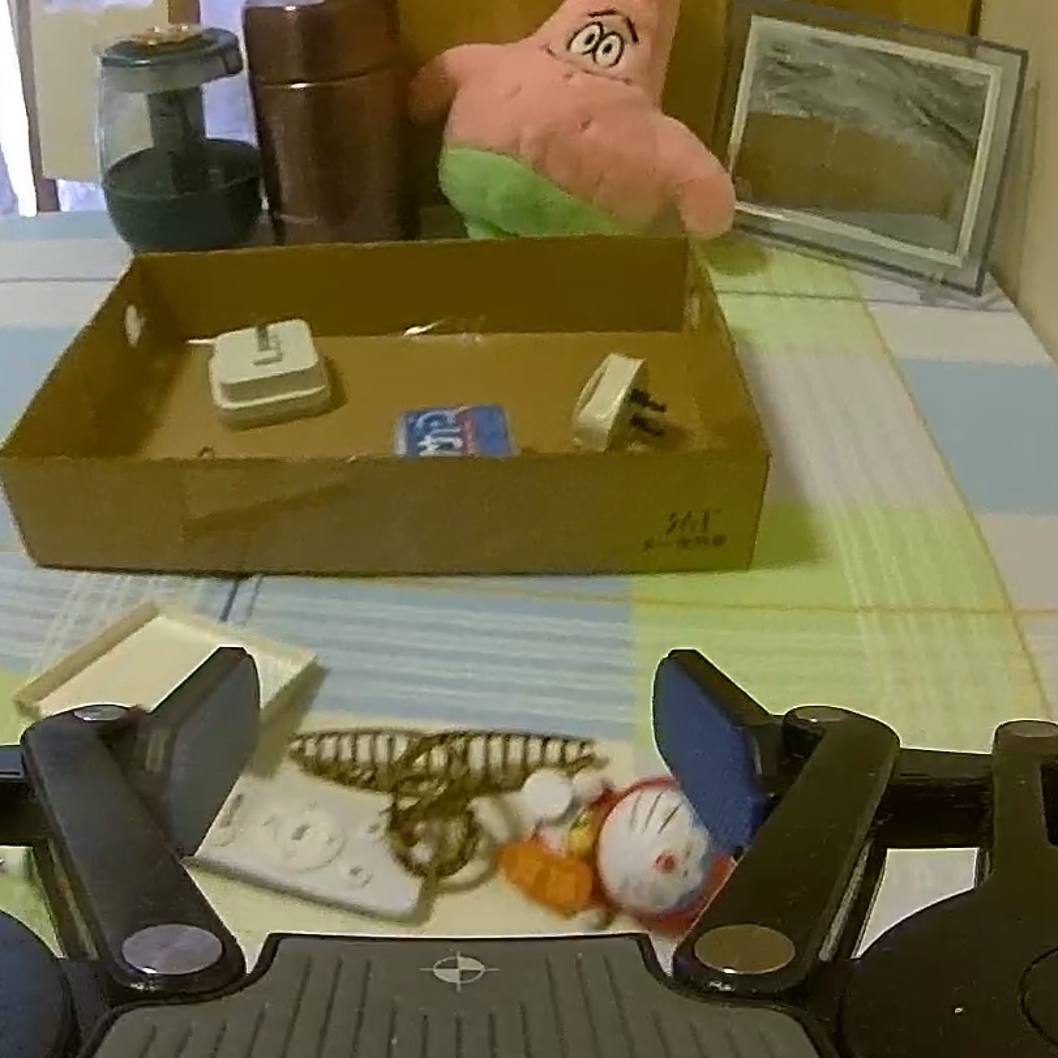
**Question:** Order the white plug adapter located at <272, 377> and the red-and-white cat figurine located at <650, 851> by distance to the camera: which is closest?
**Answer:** The red-and-white cat figurine is the nearer one.

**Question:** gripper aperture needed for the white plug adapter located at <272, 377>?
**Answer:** 61 mm, roughly.

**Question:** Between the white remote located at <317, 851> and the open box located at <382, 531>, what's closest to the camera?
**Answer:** The white remote, I think.

